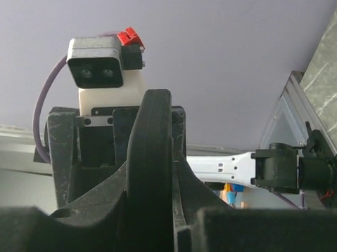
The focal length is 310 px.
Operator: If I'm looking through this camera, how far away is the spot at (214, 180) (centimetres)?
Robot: About 58.5 centimetres
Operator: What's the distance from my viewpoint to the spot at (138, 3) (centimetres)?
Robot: About 65.9 centimetres
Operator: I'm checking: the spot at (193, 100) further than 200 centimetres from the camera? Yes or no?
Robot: No
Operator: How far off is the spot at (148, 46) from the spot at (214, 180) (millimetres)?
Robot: About 354 millimetres
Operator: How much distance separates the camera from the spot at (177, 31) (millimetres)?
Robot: About 702 millimetres
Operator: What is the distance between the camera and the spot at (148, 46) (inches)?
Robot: About 28.7 inches
